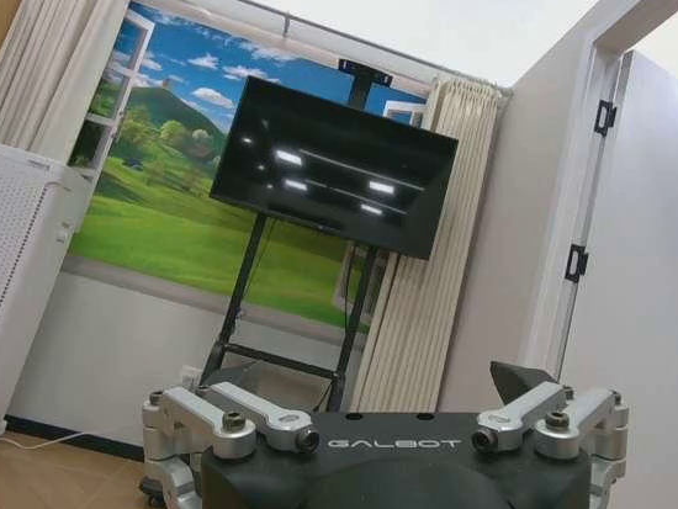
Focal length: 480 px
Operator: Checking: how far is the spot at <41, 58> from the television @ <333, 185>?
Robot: 133 cm.
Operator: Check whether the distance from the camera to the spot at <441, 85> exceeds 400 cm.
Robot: No.
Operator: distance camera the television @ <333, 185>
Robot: 204 cm.
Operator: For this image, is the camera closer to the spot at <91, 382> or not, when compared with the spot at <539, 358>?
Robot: No.
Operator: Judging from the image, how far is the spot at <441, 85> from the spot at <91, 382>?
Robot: 208 cm.
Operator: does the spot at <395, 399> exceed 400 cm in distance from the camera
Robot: No.
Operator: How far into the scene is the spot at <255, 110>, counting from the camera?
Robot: 205 cm.
